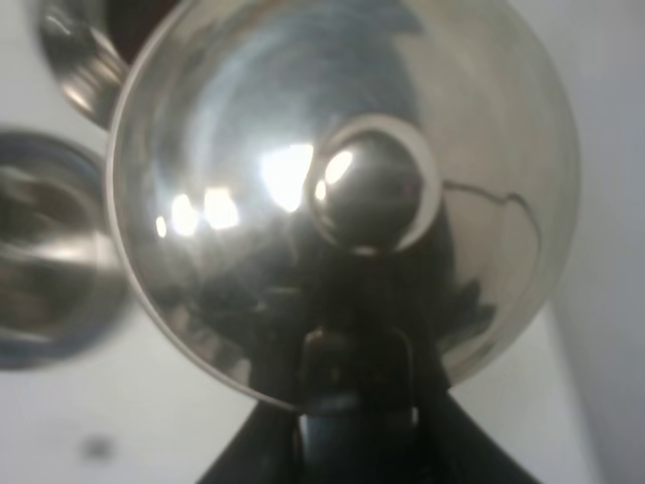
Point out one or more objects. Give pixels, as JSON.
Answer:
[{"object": "teapot", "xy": [344, 193]}]

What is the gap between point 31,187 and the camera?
0.24 meters

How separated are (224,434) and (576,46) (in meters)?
0.27

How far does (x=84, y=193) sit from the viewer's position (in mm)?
246

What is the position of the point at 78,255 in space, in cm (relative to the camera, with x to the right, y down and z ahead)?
(-9.9, 0.5, 24.7)

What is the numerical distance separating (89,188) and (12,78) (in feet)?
0.18

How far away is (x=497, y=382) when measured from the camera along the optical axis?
36.0cm

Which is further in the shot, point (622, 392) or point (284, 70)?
point (622, 392)

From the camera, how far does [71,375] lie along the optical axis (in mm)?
262

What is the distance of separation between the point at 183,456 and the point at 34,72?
7.01 inches

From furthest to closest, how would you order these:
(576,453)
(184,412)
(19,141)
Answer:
1. (576,453)
2. (184,412)
3. (19,141)

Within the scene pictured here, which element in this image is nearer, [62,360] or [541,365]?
[62,360]

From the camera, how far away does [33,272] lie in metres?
0.24

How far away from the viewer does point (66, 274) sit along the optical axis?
247 millimetres

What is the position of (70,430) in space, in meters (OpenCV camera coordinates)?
(-0.108, 0.079, 0.262)

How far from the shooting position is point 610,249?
1.186 feet

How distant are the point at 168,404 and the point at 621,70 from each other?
0.28 m

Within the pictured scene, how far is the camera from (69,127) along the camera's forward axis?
0.26 m
